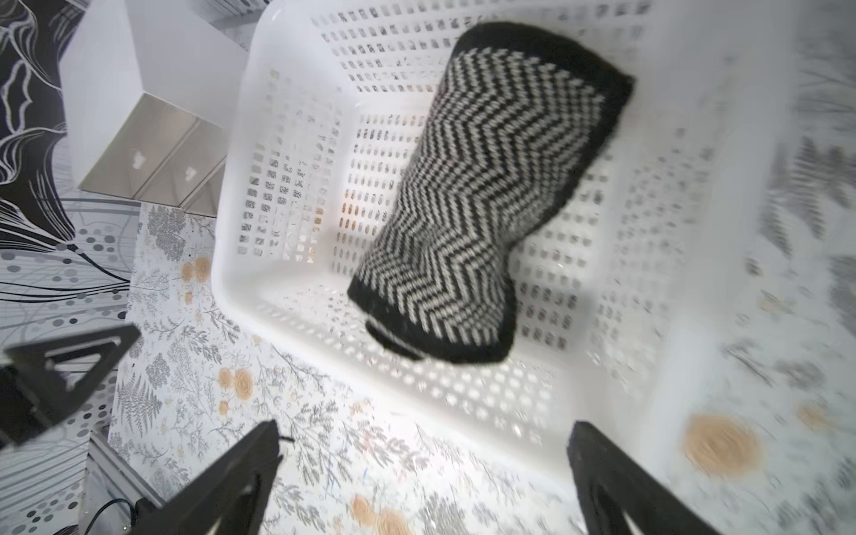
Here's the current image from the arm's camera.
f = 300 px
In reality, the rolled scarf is 0.106 m wide.
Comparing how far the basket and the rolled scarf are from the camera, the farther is the basket.
